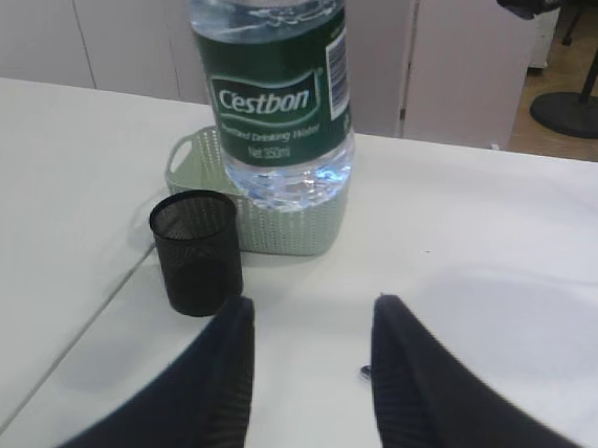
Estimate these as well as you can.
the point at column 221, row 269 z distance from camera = 51 cm
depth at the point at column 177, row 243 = 47 cm
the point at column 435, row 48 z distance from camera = 172 cm
